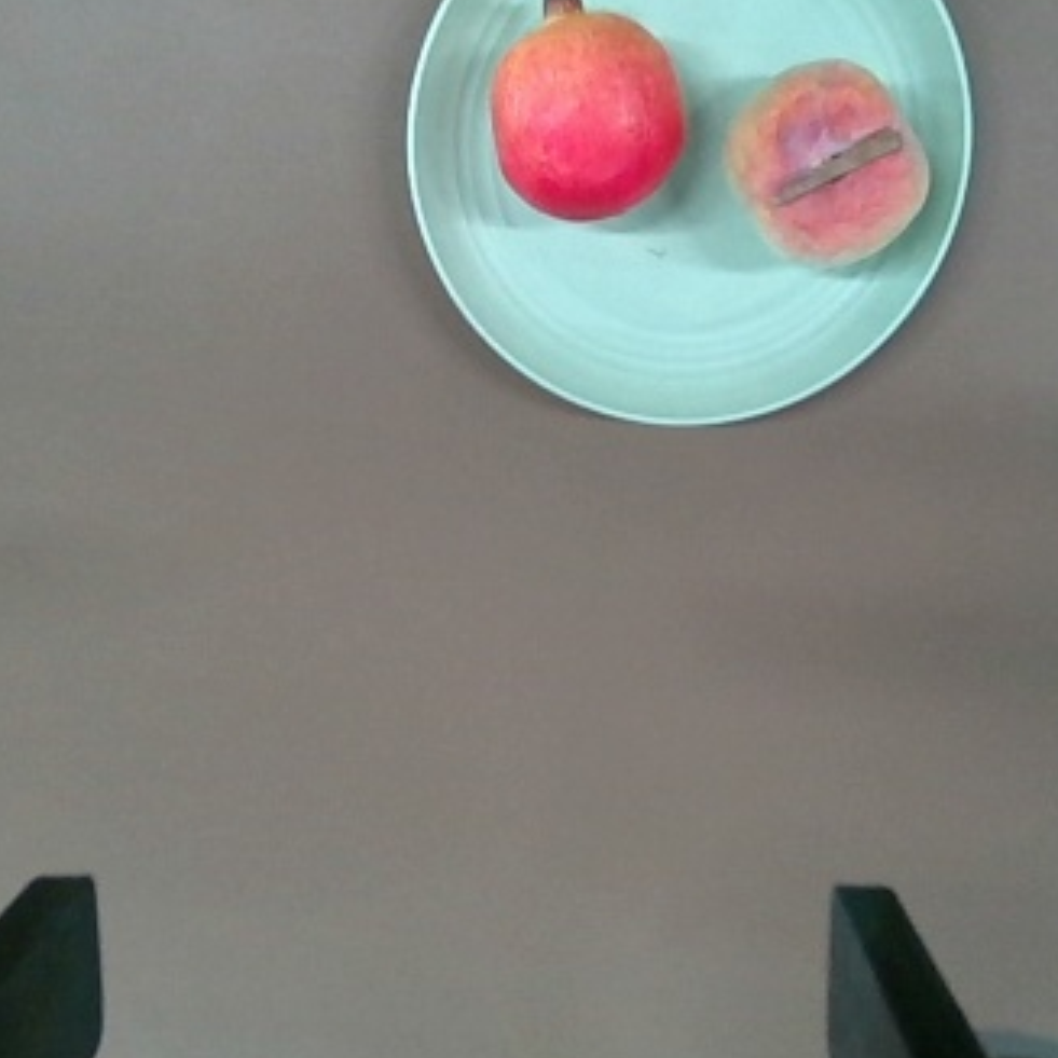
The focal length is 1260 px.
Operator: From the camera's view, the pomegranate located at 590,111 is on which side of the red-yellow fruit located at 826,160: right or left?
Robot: left
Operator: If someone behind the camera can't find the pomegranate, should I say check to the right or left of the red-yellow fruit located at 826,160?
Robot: left
